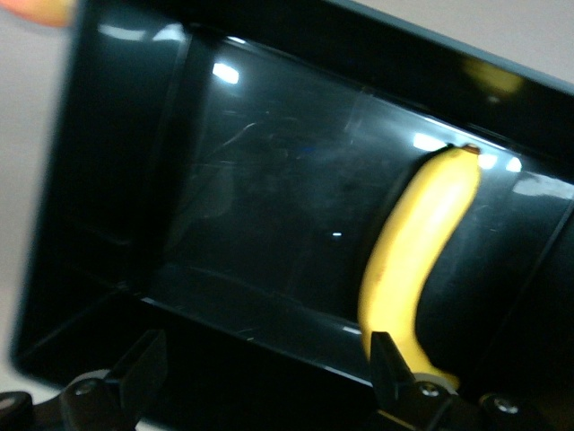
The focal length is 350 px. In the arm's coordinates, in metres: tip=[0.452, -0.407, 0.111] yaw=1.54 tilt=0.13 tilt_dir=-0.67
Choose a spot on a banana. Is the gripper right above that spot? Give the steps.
Banana: pixel (418, 242)
Going straight down, the gripper lands at: (288, 270)
Gap right in the image ≈ 0.089 m
Gap up in the image ≈ 0.034 m
Image right, in the arm's axes = (cos(yaw), sin(yaw)) = (cos(1.54), sin(1.54)) = (0.031, 1.000)
Image up, in the arm's axes = (-sin(yaw), cos(yaw)) = (-1.000, 0.031)
Move = gap right · image right + gap up · image up = 0.089 · (0.031, 1.000) + 0.034 · (-1.000, 0.031) = (-0.031, 0.090) m
Target = tip + move = (0.452, -0.407) + (-0.031, 0.090) = (0.421, -0.317) m
Length of the move = √((-0.031)² + 0.090²) = 0.095 m
Lined up (within 0.02 m)? 0.095 ≥ 0.02, so no
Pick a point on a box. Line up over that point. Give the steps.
Box: pixel (100, 224)
Going straight down, the gripper lands at: (288, 270)
Gap right in the image ≈ -0.121 m
Gap up in the image ≈ 0.047 m
Image right, in the arm's axes = (cos(yaw), sin(yaw)) = (cos(1.54), sin(1.54)) = (0.031, 1.000)
Image up, in the arm's axes = (-sin(yaw), cos(yaw)) = (-1.000, 0.031)
Move = gap right · image right + gap up · image up = -0.121 · (0.031, 1.000) + 0.047 · (-1.000, 0.031) = (-0.051, -0.120) m
Target = tip + move = (0.452, -0.407) + (-0.051, -0.120) = (0.401, -0.527) m
Length of the move = √((-0.051)² + (-0.120)²) = 0.130 m
Lined up to begin with (within 0.02 m)? 0.130 ≥ 0.02, so no
